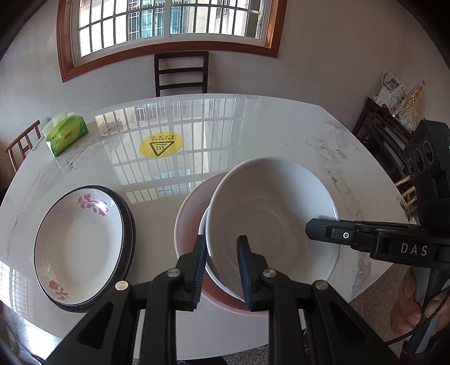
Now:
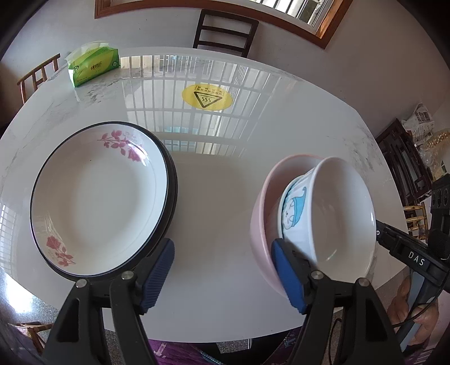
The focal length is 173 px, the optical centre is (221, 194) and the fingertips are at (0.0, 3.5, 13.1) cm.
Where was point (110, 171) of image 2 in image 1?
[88, 226]
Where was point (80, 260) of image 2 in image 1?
[72, 295]
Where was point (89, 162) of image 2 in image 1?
[72, 221]
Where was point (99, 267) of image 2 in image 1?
[85, 296]
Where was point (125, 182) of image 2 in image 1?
[99, 232]
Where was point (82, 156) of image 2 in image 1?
[66, 218]
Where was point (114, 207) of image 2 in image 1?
[93, 252]
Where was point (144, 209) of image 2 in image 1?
[112, 250]
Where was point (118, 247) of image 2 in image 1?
[98, 281]
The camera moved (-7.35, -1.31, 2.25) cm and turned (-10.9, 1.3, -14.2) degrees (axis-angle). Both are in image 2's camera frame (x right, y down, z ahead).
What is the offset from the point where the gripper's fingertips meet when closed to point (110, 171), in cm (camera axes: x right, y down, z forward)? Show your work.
Same point in image 1: (88, 226)
Lens distortion: too large to triangulate
Estimated depth ≈ 16.9 cm
Right of the camera ≈ -13.0 cm
Down from the camera ≈ -2.6 cm
Offset = (right, down, depth) − fingertips = (-13.0, -2.6, 16.9) − (0.0, 3.5, 13.1) = (-13.0, -6.1, 3.8) cm
If I closed now, would that point be between the fingertips? no
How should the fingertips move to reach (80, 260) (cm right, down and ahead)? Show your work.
Same point in image 1: (72, 295)
Lens distortion: too large to triangulate
Estimated depth ≈ 11.6 cm
Right of the camera ≈ -13.8 cm
Down from the camera ≈ 6.5 cm
Offset = (right, down, depth) − fingertips = (-13.8, 6.5, 11.6) − (0.0, 3.5, 13.1) = (-13.8, 3.0, -1.5) cm
If I closed now, would that point be between the fingertips? no
